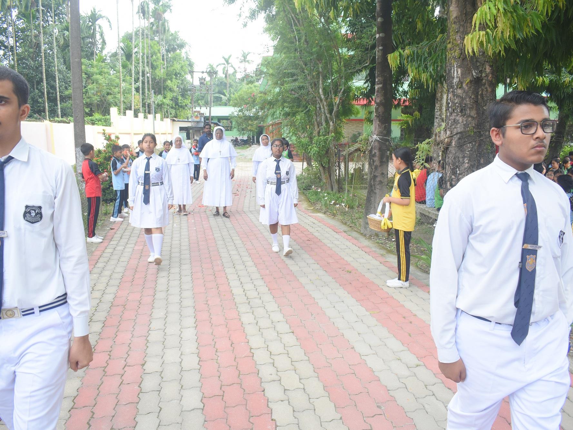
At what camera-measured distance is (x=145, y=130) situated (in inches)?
1329

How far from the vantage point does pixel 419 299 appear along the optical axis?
19.1 ft

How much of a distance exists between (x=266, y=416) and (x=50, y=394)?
66.8 inches

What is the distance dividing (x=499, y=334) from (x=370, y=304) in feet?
11.7

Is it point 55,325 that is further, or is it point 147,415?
point 147,415

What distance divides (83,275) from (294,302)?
3714mm

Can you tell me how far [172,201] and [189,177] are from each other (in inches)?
185

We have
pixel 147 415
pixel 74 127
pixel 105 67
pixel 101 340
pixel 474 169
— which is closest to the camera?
pixel 147 415

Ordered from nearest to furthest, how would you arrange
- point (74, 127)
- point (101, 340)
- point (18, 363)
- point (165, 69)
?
point (18, 363) < point (101, 340) < point (74, 127) < point (165, 69)

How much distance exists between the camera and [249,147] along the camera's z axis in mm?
54268

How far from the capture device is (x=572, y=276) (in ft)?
7.67

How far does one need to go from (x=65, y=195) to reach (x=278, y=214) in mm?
5886

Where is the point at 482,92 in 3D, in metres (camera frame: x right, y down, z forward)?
(2.46, -1.55, 6.25)

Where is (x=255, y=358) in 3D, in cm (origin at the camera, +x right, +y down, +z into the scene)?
(-27, 127, 433)

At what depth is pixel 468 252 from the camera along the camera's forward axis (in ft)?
7.53

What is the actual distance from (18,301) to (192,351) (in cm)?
253

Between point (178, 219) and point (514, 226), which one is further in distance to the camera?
point (178, 219)

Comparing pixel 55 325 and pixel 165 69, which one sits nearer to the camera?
pixel 55 325

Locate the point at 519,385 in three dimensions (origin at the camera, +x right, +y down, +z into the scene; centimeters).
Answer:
(100, 73, 215)

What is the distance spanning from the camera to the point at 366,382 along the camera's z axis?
12.8 ft

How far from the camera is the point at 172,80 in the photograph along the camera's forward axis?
51.2 m

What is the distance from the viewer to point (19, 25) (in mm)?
32992

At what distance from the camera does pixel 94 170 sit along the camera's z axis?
869cm
